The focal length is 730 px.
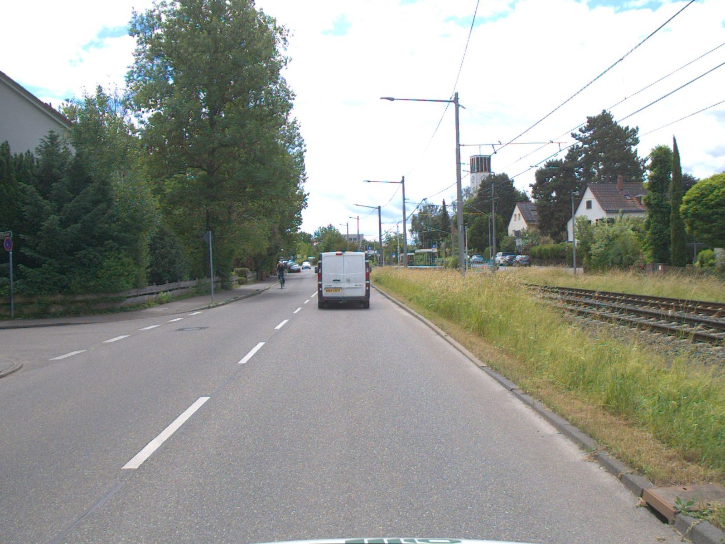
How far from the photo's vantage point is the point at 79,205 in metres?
25.7

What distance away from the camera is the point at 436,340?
47.1 feet

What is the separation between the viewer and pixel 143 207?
27.6 m

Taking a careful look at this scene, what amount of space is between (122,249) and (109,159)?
15.7ft

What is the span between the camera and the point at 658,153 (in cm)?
5098

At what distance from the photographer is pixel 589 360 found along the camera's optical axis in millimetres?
8850

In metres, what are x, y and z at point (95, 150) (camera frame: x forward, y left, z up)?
(27.68, 10.09, 4.38)

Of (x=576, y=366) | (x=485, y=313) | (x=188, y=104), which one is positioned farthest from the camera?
(x=188, y=104)

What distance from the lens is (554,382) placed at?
29.9ft

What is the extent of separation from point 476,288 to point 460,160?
17231 millimetres

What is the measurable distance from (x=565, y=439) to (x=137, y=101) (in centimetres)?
4048

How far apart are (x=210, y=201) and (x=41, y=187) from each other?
13718 millimetres

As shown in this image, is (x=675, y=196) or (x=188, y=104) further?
(x=675, y=196)

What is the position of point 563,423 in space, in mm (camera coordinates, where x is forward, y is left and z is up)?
(7119, -1950, -1403)

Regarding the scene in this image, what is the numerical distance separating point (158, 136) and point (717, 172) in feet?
102

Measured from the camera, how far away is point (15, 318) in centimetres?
2484

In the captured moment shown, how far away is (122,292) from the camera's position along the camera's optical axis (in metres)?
27.0

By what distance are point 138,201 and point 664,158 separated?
37748 mm

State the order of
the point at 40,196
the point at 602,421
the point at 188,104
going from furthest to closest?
1. the point at 188,104
2. the point at 40,196
3. the point at 602,421

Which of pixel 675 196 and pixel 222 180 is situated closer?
pixel 222 180

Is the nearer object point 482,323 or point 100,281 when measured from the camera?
point 482,323

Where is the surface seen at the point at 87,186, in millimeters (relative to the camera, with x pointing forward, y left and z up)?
(27818, 10443, 3096)

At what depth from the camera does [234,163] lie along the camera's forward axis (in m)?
39.9
